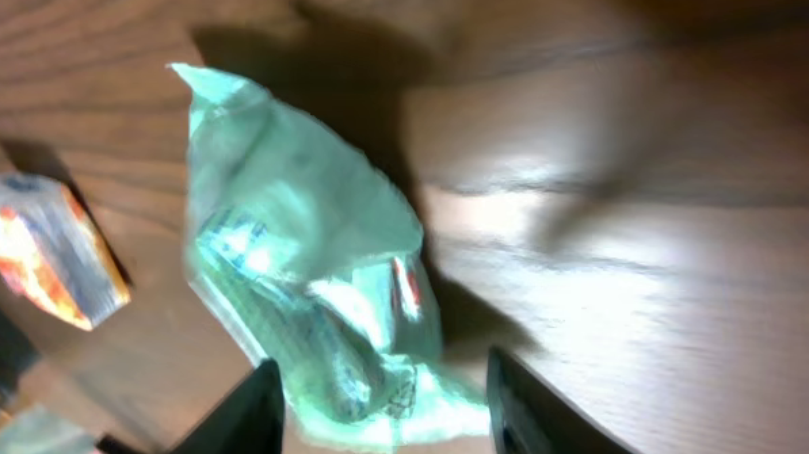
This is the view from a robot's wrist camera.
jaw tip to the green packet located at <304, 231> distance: 3.7 centimeters
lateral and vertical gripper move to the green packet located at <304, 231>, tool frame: left: 1.4 centimeters, then up: 3.2 centimeters
